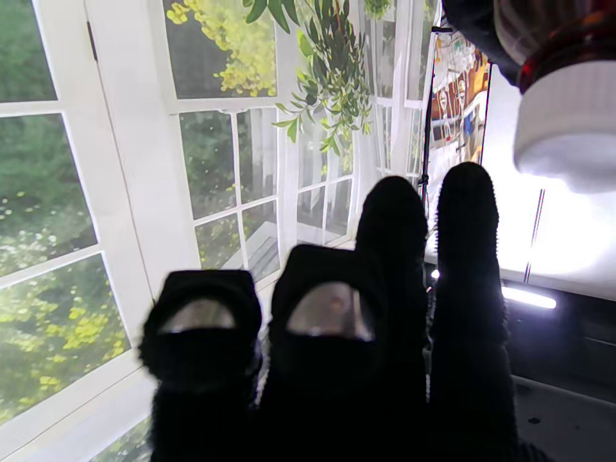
Question: Along the camera's optical axis, how much farther is point (563, 238) than point (378, 83), in m?
Answer: about 1.790 m

Question: Tell me the distance between the camera and point (419, 85). Give it in m.
Answer: about 1.155 m

Question: Give the depth of point (376, 168) relative to the camera. Give it in m.
Answer: about 1.077 m

Question: What's the distance from my viewpoint to point (104, 81), in m?
Answer: about 0.426 m

Question: Point (419, 85) and point (563, 238): distance, in m?
Answer: about 2.459 m

Question: dist point (201, 201) to point (76, 280), in m?
Answer: about 0.193 m

Question: If I'm looking through this camera, how far away is point (76, 280), in m?
Answer: about 0.467 m

Question: At what distance from the camera does point (201, 201) appear, in m?
Answer: about 0.579 m

